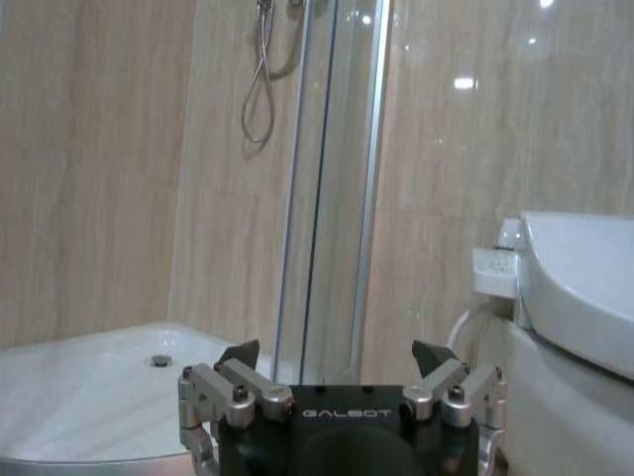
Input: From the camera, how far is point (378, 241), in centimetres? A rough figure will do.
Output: Around 108 centimetres
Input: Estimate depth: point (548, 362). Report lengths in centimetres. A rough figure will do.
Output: Around 42 centimetres
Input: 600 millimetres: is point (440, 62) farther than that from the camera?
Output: Yes
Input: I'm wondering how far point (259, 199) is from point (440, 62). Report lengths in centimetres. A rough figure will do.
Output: Around 73 centimetres
